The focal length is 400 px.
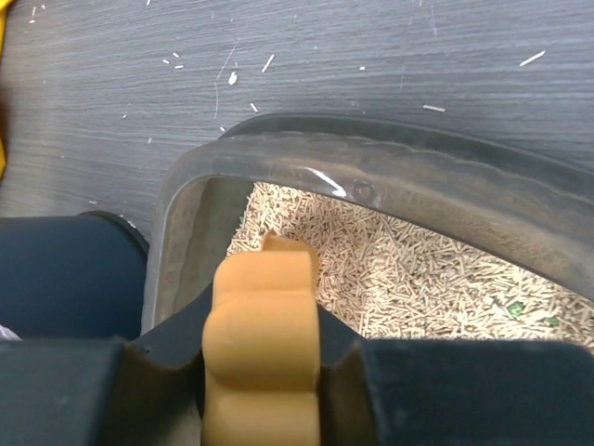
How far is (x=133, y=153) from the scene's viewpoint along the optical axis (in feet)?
1.21

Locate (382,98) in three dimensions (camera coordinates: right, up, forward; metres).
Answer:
(0.052, 0.077, 0.253)

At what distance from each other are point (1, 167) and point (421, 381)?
0.62 m

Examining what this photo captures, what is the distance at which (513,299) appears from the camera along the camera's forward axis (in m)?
0.21

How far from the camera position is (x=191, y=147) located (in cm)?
33.2

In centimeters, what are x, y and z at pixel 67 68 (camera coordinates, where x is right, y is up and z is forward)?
(-25.3, 17.0, 42.1)

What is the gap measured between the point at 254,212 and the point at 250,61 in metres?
0.12

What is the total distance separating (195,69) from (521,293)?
281 millimetres

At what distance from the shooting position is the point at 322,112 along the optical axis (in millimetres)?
273

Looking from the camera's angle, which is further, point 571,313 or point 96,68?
point 96,68

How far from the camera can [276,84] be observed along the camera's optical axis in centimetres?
29.0

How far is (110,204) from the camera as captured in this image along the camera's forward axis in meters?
0.39

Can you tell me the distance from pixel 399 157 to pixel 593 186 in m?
0.11

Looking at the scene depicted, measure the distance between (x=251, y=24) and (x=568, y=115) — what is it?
21.4 centimetres

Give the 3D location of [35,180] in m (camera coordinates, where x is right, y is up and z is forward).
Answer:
(-0.318, 0.052, 0.461)

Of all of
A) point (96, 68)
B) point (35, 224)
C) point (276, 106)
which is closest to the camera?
point (276, 106)

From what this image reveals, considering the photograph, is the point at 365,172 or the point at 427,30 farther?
the point at 427,30

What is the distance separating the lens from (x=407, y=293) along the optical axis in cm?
22.6

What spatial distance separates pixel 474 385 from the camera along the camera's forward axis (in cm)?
3.5

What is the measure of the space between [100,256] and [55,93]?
0.23m

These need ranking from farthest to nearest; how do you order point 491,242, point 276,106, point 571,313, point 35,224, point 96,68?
point 96,68 > point 35,224 > point 276,106 > point 571,313 > point 491,242

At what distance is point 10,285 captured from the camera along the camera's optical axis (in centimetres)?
26.1

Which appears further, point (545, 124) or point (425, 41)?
point (425, 41)
